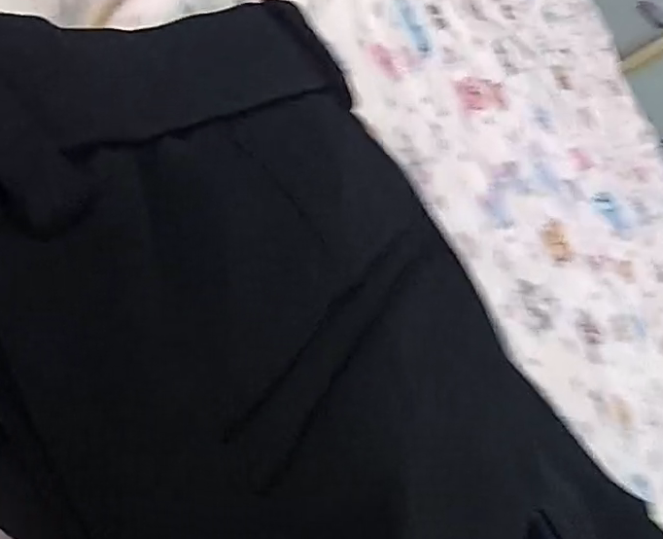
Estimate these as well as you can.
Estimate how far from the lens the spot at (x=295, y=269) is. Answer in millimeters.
About 148mm.
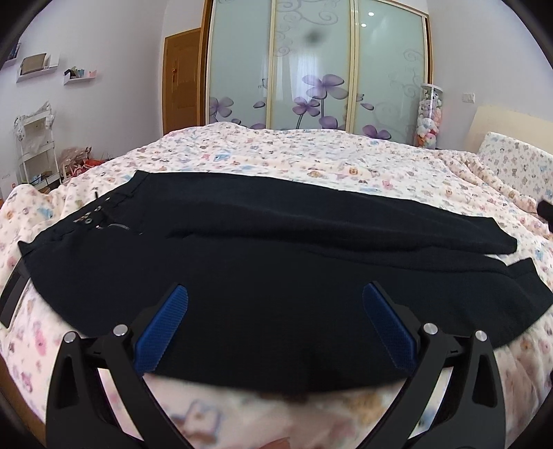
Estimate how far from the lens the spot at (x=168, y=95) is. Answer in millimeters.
About 2524mm.
